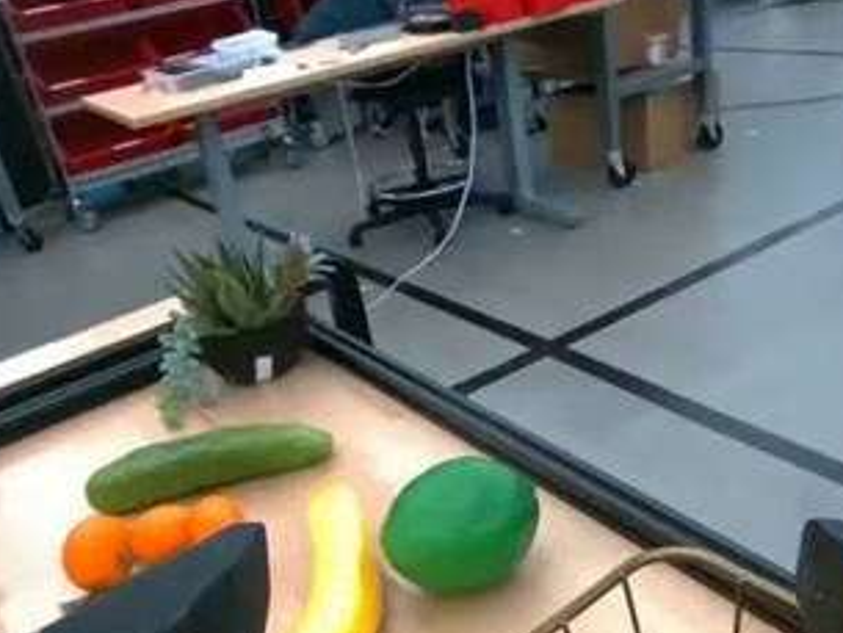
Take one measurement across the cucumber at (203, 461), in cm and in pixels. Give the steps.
Actual span: about 15.5 cm
Opposite edges: (88, 492), (317, 431)
Apparent span = sqrt((317 - 88)^2 + (492 - 431)^2) = 237 px
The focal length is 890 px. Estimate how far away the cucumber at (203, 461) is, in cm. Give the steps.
Distance = focal length * actual span / apparent span = 890 * 15.5 / 237 = 58.2 cm
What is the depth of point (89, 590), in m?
0.515
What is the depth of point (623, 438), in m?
2.081
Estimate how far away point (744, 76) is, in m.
4.822
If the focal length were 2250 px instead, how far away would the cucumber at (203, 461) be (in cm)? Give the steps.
Distance = focal length * actual span / apparent span = 2250 * 15.5 / 237 = 147.2 cm
